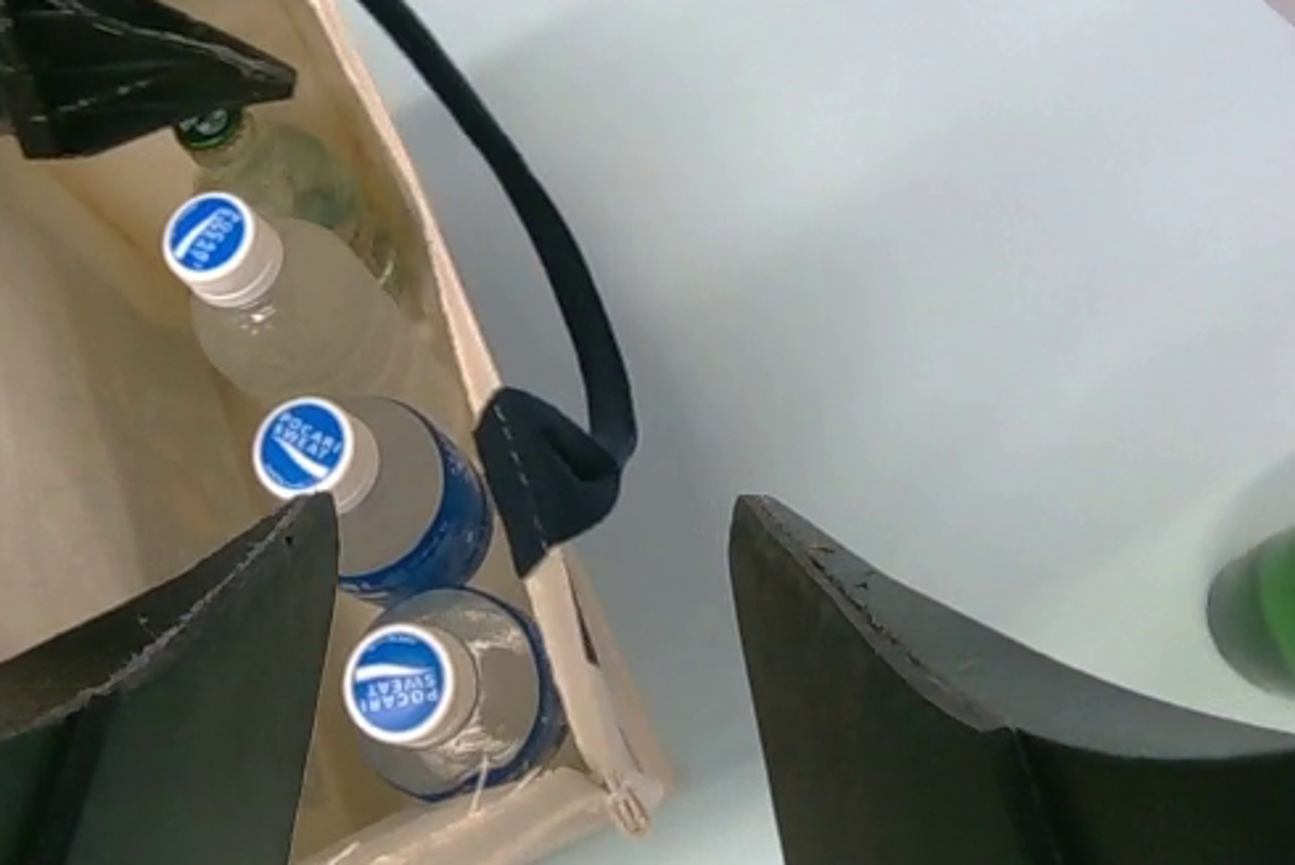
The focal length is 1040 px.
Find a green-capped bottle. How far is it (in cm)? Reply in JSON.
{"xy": [273, 165], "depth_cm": 39.4}
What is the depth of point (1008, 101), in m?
0.506
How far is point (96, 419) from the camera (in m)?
0.365
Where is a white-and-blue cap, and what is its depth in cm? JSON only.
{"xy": [220, 244], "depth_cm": 31.0}
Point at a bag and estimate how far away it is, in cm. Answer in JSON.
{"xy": [19, 408], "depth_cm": 31.8}
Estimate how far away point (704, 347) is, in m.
0.492
